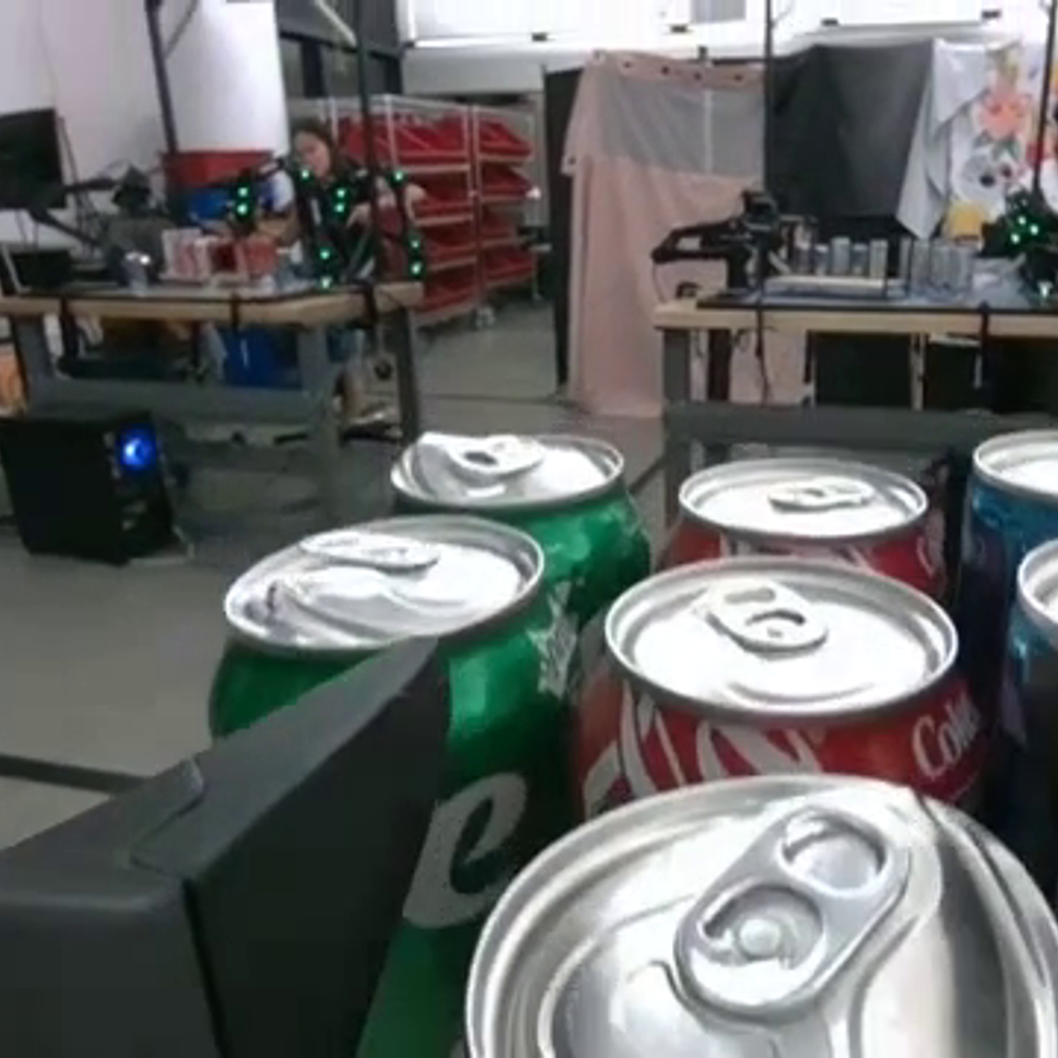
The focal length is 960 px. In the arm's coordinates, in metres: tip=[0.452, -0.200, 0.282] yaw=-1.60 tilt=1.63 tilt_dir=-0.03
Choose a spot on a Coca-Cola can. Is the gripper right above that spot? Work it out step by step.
Coca-Cola can: pixel (780, 662)
Spot straight below the gripper: (760, 754)
Offset right in the image ~ 0.005 m
Offset up in the image ~ 0.028 m
Image right, in the arm's axes = (cos(yaw), sin(yaw)) = (cos(-1.60), sin(-1.60)) = (-0.029, -1.000)
Image up, in the arm's axes = (-sin(yaw), cos(yaw)) = (1.000, -0.029)
Move = offset right * image right + offset up * image up = 0.005 * (-0.029, -1.000) + 0.028 * (1.000, -0.029) = (0.028, -0.006) m
New position = tip + move = (0.452, -0.200) + (0.028, -0.006) = (0.480, -0.206) m
Distance to move = sqrt(0.028**2 + (-0.006)**2) = 0.029 m
Lined up (within 0.02 m)? 0.029 >= 0.02, so no
